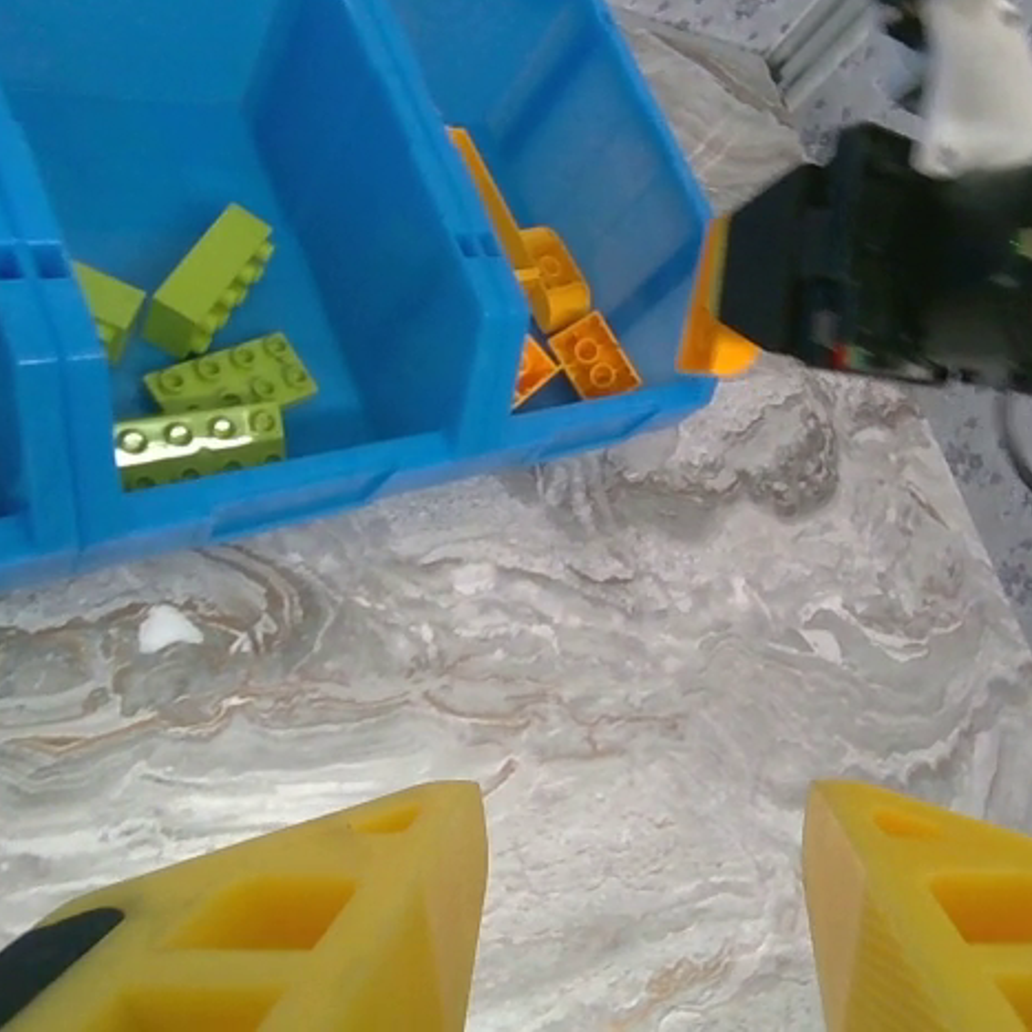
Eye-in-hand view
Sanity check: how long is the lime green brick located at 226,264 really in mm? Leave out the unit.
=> 69
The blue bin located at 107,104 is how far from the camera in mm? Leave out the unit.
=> 391
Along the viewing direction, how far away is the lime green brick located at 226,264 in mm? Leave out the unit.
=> 360
